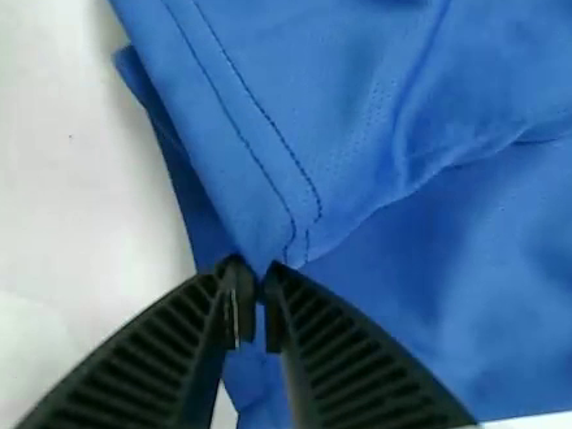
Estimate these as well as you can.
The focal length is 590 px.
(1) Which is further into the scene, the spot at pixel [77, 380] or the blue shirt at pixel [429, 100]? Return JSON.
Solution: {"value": "blue shirt at pixel [429, 100]"}
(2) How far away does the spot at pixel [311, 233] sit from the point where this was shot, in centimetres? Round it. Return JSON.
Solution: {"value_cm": 15}
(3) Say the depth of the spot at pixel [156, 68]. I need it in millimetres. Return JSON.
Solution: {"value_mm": 151}
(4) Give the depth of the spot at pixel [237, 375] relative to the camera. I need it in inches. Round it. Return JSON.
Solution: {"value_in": 7}
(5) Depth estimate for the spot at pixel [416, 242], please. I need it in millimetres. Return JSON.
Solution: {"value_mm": 168}
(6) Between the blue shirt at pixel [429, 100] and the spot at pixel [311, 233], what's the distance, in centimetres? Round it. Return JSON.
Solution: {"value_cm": 5}
